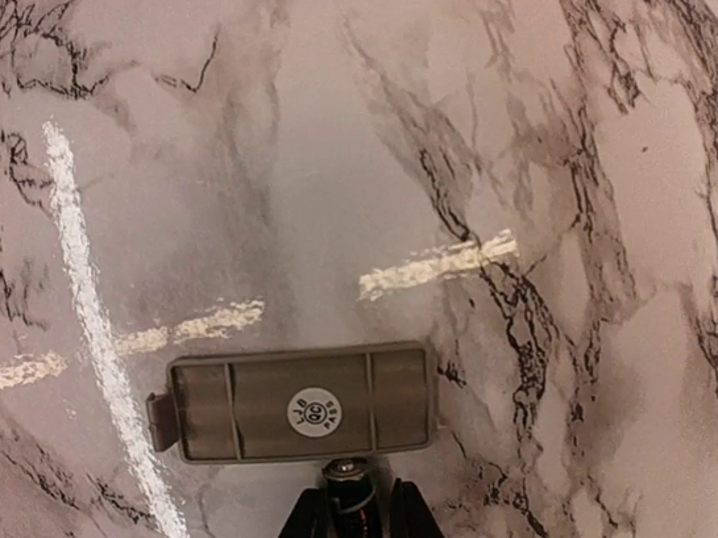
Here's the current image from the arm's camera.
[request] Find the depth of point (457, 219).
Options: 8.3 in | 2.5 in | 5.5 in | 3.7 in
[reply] 3.7 in
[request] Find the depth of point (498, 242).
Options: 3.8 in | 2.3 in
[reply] 3.8 in
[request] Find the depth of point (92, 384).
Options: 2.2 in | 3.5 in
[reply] 3.5 in
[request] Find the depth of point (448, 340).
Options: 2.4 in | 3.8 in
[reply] 3.8 in
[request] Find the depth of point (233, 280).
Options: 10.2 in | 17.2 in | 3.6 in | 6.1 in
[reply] 3.6 in
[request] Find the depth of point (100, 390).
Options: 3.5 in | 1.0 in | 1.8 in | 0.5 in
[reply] 3.5 in
